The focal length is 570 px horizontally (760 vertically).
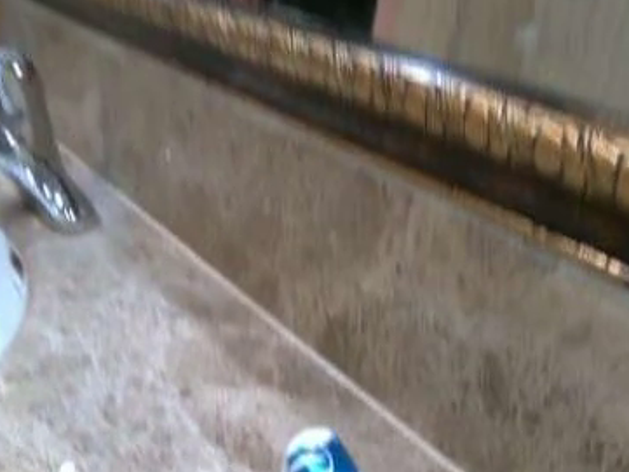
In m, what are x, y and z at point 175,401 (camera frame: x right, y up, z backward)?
(-0.096, -0.087, -0.390)

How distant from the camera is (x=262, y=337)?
0.452 meters

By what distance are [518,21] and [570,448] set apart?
151.1 cm

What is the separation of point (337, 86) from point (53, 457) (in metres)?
0.244

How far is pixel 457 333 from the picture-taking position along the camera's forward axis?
1.082 feet

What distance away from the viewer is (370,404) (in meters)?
0.392

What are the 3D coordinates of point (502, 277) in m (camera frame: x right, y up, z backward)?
(0.102, -0.017, -0.301)

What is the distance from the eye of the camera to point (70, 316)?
46.6cm

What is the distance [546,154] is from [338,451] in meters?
0.155

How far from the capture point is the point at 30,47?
2.524 feet

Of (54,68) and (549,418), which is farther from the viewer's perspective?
(54,68)

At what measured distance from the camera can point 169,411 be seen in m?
0.382

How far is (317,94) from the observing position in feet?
1.238

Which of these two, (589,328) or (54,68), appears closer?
(589,328)

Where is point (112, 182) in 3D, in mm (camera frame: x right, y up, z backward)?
(-227, 43, -657)

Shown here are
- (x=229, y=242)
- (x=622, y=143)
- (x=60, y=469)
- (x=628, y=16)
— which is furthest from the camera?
(x=628, y=16)

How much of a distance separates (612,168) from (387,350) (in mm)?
177

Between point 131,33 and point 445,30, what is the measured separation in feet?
4.506

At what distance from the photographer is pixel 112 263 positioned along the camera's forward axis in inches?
20.95

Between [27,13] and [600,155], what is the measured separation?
73.2 cm

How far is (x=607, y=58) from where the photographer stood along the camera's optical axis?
146.9 centimetres

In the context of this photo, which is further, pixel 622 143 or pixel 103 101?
pixel 103 101

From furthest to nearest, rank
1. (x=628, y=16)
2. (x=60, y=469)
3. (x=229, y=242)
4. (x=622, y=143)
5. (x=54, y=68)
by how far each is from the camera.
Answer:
(x=628, y=16) → (x=54, y=68) → (x=229, y=242) → (x=60, y=469) → (x=622, y=143)
